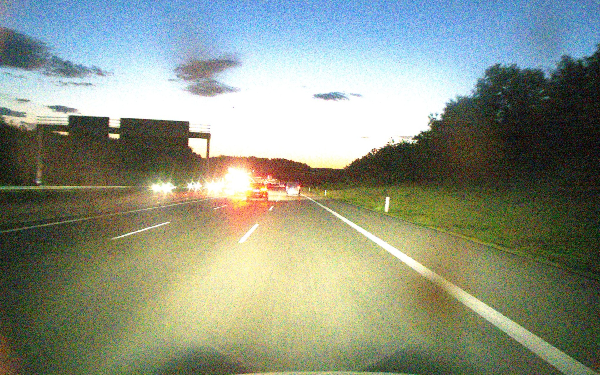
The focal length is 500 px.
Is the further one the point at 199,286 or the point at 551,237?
the point at 551,237

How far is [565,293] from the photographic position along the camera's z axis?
7.48 m

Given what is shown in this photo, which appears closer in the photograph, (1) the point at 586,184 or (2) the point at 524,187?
(1) the point at 586,184

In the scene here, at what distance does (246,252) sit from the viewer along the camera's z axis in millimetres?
11461

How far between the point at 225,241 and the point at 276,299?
23.1ft

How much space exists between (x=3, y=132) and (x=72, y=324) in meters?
65.7

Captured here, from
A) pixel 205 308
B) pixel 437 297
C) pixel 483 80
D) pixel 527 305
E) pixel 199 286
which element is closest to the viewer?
pixel 205 308

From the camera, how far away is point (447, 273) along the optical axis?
29.8ft

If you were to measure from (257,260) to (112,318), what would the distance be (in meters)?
4.73

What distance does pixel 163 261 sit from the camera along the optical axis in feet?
32.6

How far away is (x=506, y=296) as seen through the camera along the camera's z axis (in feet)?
23.6

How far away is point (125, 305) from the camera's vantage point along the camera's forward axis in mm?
6278

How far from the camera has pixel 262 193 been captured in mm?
43488

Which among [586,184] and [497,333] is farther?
[586,184]

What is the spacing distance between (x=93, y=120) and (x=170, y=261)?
61.7 metres

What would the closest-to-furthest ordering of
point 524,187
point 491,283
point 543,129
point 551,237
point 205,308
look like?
point 205,308
point 491,283
point 551,237
point 524,187
point 543,129

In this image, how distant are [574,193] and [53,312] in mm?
18959

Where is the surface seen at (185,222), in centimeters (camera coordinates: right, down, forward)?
(-476, 142, 2002)

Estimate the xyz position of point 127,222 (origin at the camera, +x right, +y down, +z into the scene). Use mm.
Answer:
(-6825, 1378, 19355)

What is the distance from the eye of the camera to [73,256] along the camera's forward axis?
10.3 metres

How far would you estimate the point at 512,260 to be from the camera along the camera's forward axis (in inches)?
430

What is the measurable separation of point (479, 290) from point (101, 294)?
5465 mm

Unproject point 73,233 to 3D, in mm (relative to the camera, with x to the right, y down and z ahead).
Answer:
(-6751, 1366, 14732)
